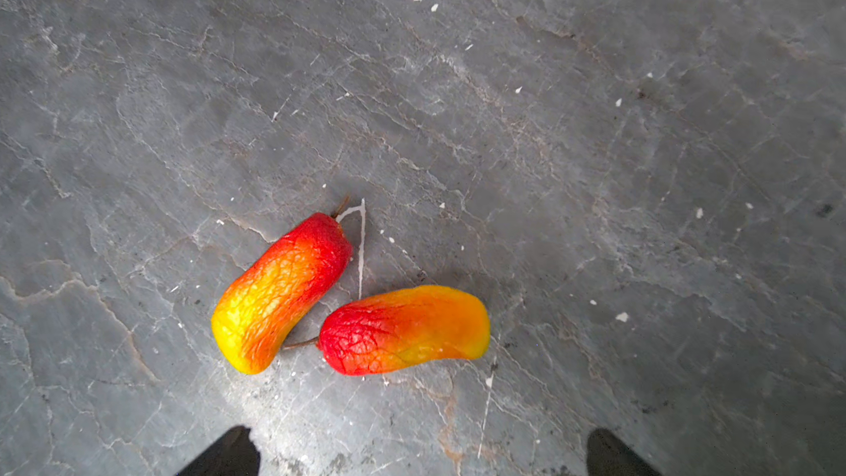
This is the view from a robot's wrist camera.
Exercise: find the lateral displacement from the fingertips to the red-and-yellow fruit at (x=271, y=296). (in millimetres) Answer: It comes to 71 millimetres left.
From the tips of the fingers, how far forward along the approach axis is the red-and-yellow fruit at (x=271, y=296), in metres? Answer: Looks like 0.072 metres.
